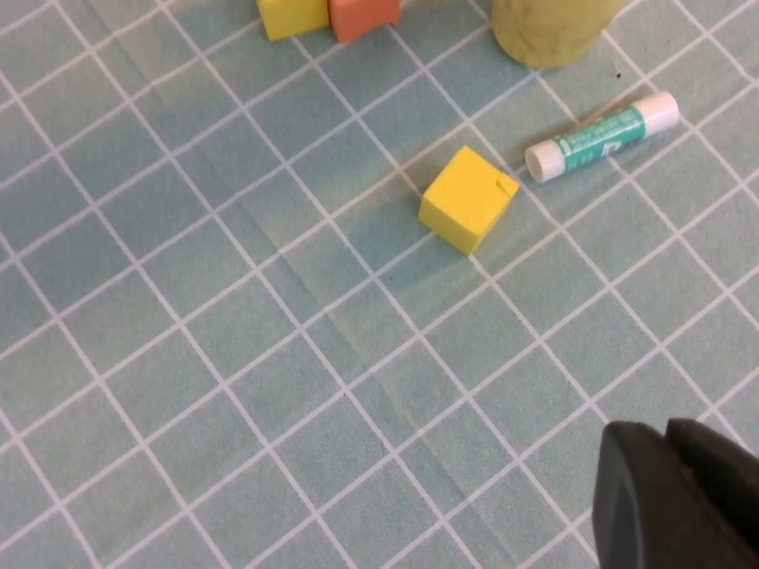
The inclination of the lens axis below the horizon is 76°.
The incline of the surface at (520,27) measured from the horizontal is 83°.
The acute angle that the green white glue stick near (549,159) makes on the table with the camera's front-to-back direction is 62°.
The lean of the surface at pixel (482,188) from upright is 89°.
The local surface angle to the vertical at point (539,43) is 7°.
